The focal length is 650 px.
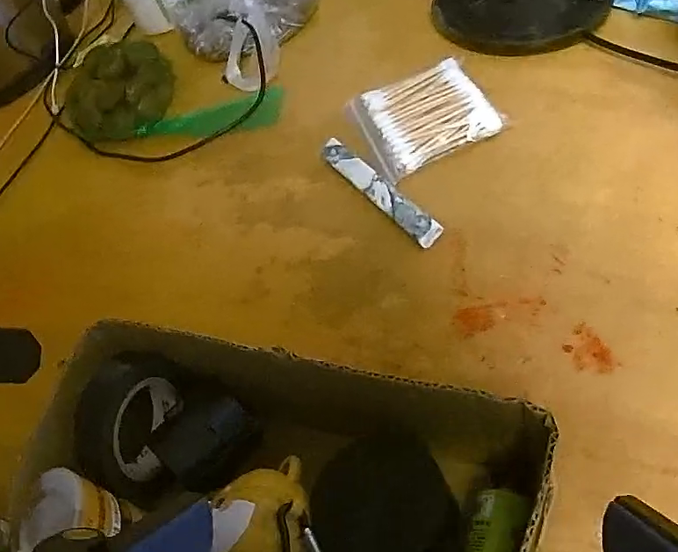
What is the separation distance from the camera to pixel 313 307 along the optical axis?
0.383 m

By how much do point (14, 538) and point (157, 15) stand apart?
563 millimetres

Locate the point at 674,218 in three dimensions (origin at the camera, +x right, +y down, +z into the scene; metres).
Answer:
(0.192, -0.037, 0.344)

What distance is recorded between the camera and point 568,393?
0.995ft

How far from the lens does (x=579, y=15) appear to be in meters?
0.457

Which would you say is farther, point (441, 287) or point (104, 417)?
point (441, 287)

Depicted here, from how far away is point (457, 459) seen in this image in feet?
0.941

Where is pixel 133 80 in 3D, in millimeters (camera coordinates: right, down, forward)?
(-185, -175, 551)

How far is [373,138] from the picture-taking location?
440mm

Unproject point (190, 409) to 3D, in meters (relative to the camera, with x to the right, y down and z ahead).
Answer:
(-0.073, 0.063, 0.310)

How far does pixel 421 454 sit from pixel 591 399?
0.321 ft

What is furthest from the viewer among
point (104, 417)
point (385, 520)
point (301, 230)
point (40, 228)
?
point (40, 228)

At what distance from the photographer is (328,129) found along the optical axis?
1.569 ft

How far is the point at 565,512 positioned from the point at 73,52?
0.747 metres

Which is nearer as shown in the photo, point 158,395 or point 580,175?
point 158,395

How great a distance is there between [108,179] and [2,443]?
0.776 ft

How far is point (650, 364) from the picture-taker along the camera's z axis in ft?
0.979

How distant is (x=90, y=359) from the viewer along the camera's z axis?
313 millimetres

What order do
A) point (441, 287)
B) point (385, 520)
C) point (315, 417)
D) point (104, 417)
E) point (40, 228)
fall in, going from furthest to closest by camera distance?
1. point (40, 228)
2. point (441, 287)
3. point (315, 417)
4. point (104, 417)
5. point (385, 520)

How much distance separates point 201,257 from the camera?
17.25 inches

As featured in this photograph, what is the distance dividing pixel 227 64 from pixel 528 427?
420mm

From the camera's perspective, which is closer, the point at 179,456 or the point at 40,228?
the point at 179,456

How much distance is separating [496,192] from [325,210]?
11.0 cm
